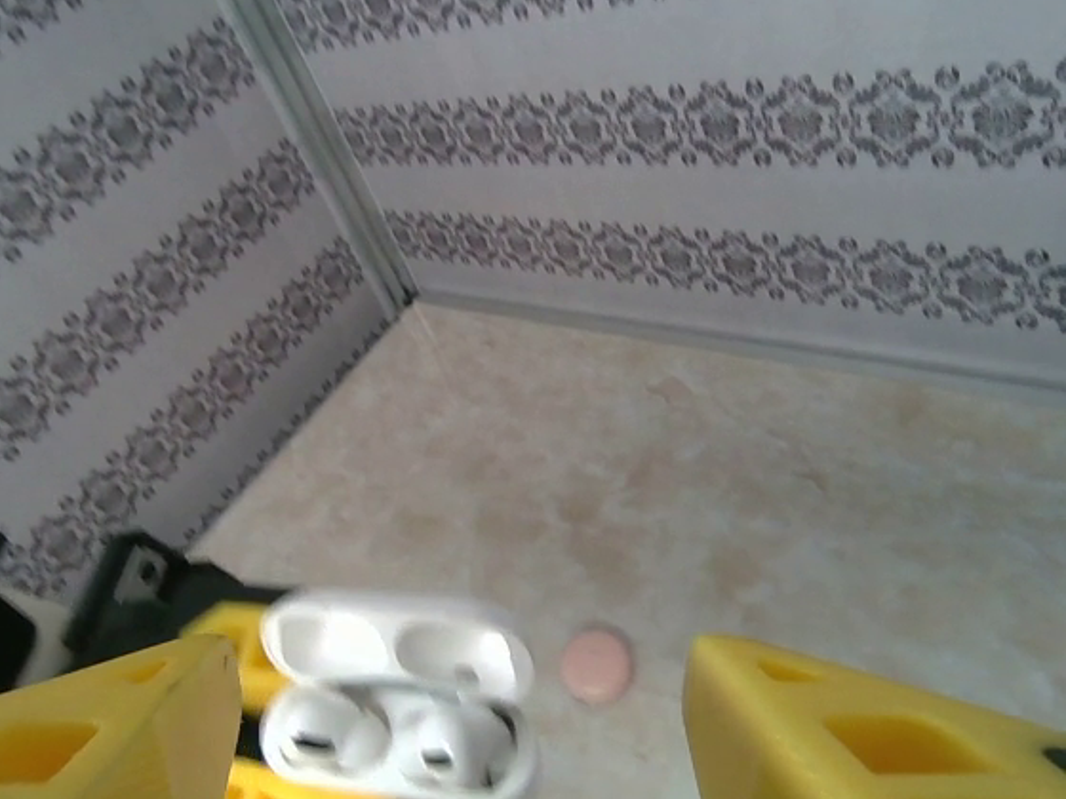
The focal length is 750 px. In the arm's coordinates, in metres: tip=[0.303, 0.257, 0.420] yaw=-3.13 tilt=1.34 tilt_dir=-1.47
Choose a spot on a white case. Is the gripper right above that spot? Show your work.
White case: at (400, 708)
Where the gripper would land: below the image
Error right in the image ≈ -0.036 m
Error up in the image ≈ 0.029 m
Image right, in the arm's axes = (cos(yaw), sin(yaw)) = (cos(-3.13), sin(-3.13)) = (-1.000, -0.012)
Image up, in the arm's axes = (-sin(yaw), cos(yaw)) = (0.012, -1.000)
Move = error right * image right + error up * image up = -0.036 * (-1.000, -0.012) + 0.029 * (0.012, -1.000) = (0.036, -0.029) m
New position = tip + move = (0.303, 0.257) + (0.036, -0.029) = (0.339, 0.228) m
Length of the move = sqrt(0.036^2 + (-0.029)^2) = 0.046 m
Lined up (within 0.02 m)? 0.046 >= 0.02, so no
